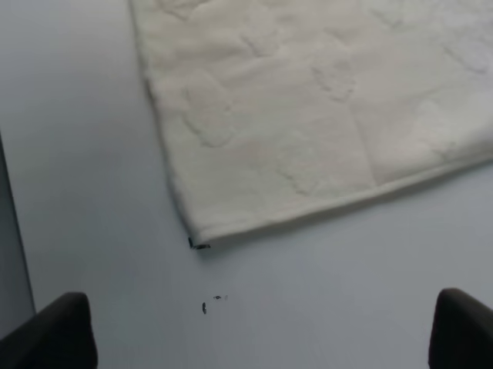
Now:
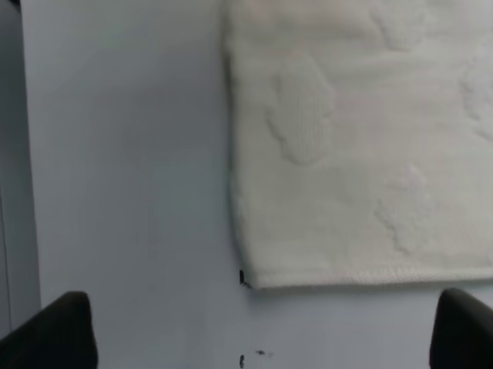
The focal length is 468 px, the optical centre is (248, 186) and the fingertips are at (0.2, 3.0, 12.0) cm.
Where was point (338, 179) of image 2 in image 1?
[244, 151]
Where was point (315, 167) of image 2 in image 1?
[226, 147]
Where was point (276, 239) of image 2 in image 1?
[208, 202]
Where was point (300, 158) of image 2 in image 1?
[215, 143]
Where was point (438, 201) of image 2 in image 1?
[319, 152]
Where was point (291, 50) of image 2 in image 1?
[191, 70]
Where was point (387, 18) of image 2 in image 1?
[251, 36]
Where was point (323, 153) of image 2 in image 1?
[231, 136]
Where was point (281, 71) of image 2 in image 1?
[187, 85]
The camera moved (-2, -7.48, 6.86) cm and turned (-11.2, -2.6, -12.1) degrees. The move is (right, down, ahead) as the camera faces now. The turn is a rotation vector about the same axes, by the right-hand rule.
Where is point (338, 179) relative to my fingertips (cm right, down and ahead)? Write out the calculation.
Match in image 1: (244, 151)
Lens distortion: small
Without the rotation = (244, 151) rotated by (11.2, 2.6, 12.1) degrees = (283, 59)
Shift in y = 59 - 179 = -120 px
Pixels from centre = 59 - 186 = -127 px
Depth = (focal length * move down - pixels from centre * move ahead) / shift = (468 * (-7.48) - (-127) * 6.86) / (-120) = (-3500.64 - (-871.22)) / (-120) = -2629.42 / (-120) = 21.9 cm
Right of the camera = (x - centre x) * depth / focal length = (338 - 248) * 21.9 / 468 = 4.2 cm
Down from the camera = (y - centre y) * depth / focal length = (179 - 186) * 21.9 / 468 = -0.3 cm
Offset = (right, down, depth) - fingertips = (4.2, -0.3, 21.9) - (0.2, 3.0, 12.0) = (4.0, -3.3, 9.9) cm
Between the fingers? no
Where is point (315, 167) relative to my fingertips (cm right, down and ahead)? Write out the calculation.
Match in image 1: (226, 147)
Lens distortion: small
Without the rotation = (226, 147) rotated by (11.2, 2.6, 12.1) degrees = (266, 51)
Shift in y = 51 - 167 = -116 px
Pixels from centre = 51 - 186 = -135 px
Depth = (focal length * move down - pixels from centre * move ahead) / shift = (468 * (-7.48) - (-135) * 6.86) / (-116) = (-3500.64 - (-926.1)) / (-116) = -2574.54 / (-116) = 22.2 cm
Right of the camera = (x - centre x) * depth / focal length = (315 - 248) * 22.2 / 468 = 3.2 cm
Down from the camera = (y - centre y) * depth / focal length = (167 - 186) * 22.2 / 468 = -0.9 cm
Offset = (right, down, depth) - fingertips = (3.2, -0.9, 22.2) - (0.2, 3.0, 12.0) = (3.0, -3.9, 10.2) cm
Between the fingers? no
